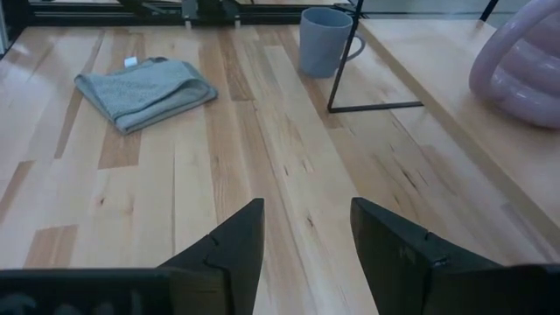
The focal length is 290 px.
Query: Tell me the up/down offset of the grey-blue cloth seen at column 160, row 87 relative to the end effector's line of sight in the wrist image. Roughly is fine.
Result: Move 4 mm up.
Query: Exercise: find the lateral displacement from the fingertips to the grey-blue cloth. Roughly is fine.
Result: Approximately 195 mm left.
Query: Find the left/right offset of the dusty blue mug relative to the tips of the gripper. Roughly is fine.
Result: It's 51 mm right.
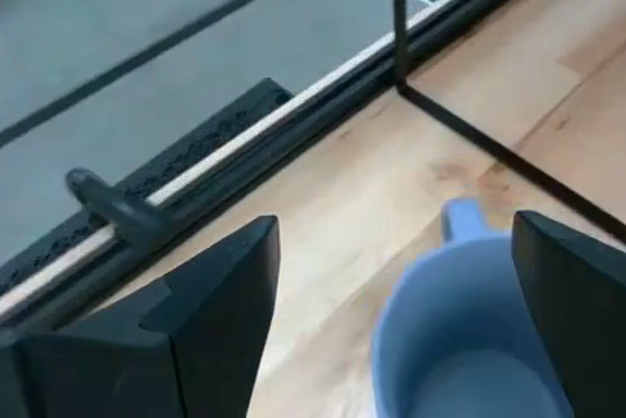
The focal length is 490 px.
Query: Tell me the up/down offset of the dusty blue mug relative to the end effector's line of sight in the wrist image. Roughly is fine.
Result: Move 114 mm down.
Query: Exercise: find the lateral displacement from the fingertips to the dusty blue mug. Roughly is fine.
Result: Approximately 41 mm right.
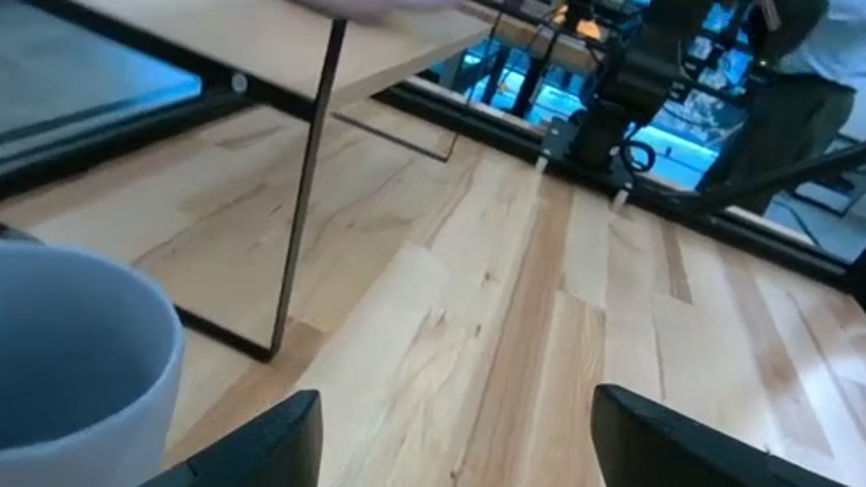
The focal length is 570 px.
Query: Exercise: find the lateral displacement from the fingertips to the dusty blue mug. Roughly is fine.
Result: Approximately 147 mm left.
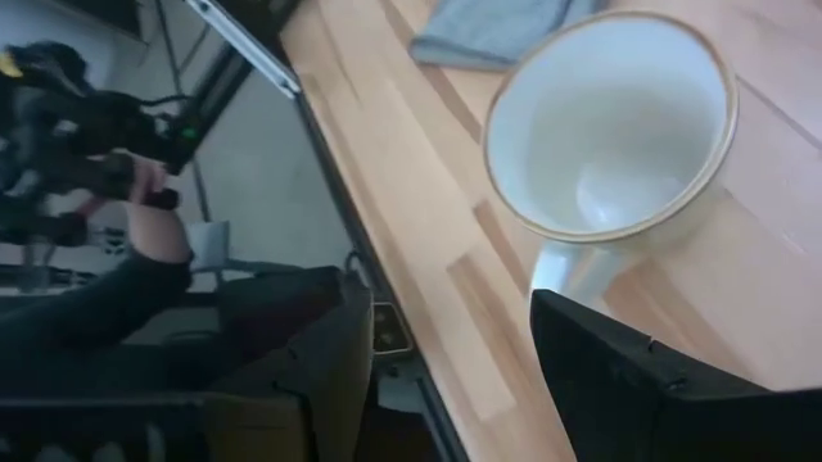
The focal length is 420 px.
Query: Exercise: find the lateral displacement from the fingertips to the cream mug. Roughly is fine.
Result: Approximately 103 mm right.
